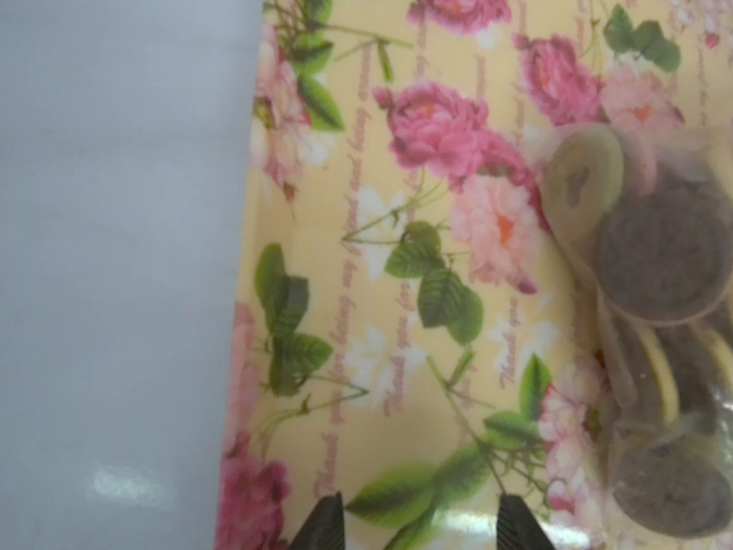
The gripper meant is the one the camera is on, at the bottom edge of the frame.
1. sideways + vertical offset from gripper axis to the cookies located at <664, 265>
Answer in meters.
0.057 meters to the right / 0.048 meters up
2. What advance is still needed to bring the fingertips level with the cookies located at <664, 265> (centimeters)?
about 2.7 centimeters
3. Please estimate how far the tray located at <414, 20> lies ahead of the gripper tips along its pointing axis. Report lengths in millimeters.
about 87 millimeters
